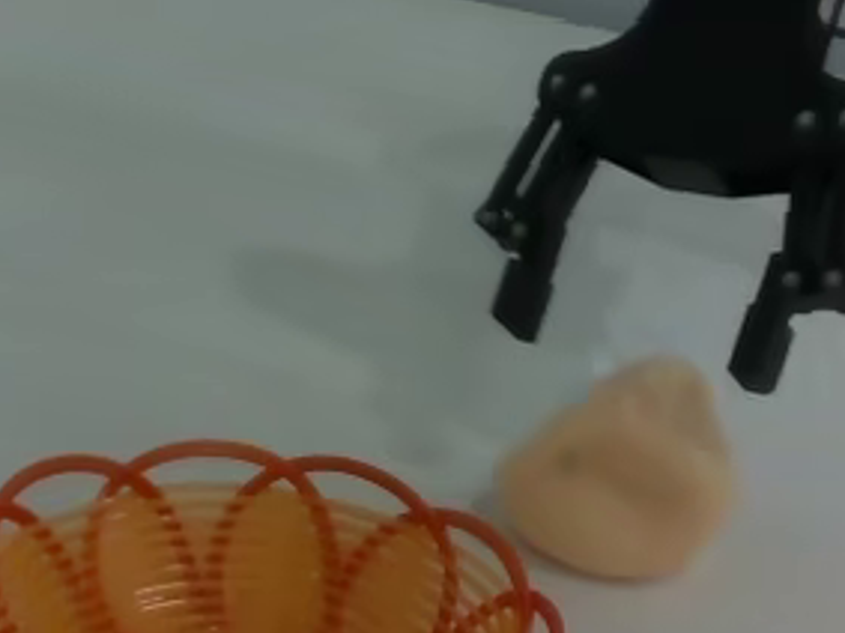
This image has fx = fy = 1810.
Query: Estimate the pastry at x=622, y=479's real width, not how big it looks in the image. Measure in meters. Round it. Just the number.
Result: 0.06
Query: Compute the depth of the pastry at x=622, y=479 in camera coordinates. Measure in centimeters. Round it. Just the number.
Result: 48
